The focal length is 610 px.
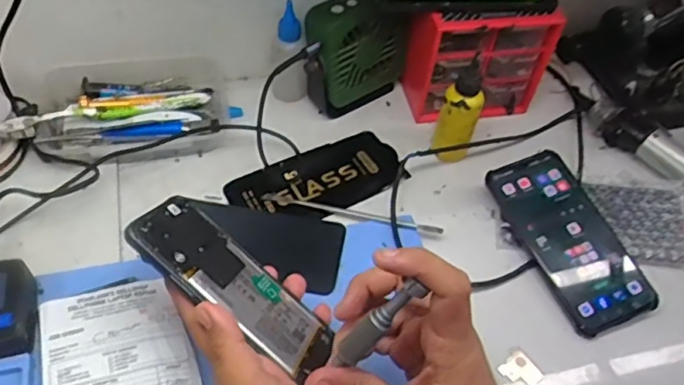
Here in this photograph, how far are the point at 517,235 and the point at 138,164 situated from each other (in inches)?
13.91

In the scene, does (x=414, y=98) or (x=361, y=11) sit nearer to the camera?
(x=361, y=11)

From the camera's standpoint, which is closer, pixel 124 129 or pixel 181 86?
pixel 124 129

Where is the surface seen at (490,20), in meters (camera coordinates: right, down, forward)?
(0.134, -0.155, 0.548)

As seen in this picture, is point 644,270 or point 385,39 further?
point 385,39

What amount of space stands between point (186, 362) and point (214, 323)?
93 mm

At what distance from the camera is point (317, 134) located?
616mm

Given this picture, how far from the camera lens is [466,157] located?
59.1 centimetres

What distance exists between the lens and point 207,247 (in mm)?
417

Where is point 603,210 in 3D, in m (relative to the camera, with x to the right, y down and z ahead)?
(0.243, 0.017, 0.567)

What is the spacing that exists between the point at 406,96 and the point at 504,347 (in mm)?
271

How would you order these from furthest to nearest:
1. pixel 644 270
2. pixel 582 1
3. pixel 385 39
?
pixel 582 1
pixel 385 39
pixel 644 270

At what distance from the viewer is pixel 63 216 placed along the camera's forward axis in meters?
0.527

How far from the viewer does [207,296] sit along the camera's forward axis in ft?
1.265

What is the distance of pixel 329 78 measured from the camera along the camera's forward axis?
1.903ft

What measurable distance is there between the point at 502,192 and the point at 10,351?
0.413 m

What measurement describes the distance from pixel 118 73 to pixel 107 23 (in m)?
0.057

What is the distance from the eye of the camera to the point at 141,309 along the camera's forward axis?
0.457 meters

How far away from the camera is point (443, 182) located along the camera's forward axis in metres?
0.576

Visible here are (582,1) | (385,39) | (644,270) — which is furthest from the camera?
(582,1)

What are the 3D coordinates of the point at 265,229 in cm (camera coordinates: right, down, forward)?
(-6.7, 3.3, 53.3)

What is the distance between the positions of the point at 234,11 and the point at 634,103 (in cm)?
45.4

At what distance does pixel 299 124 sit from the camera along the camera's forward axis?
62.4cm
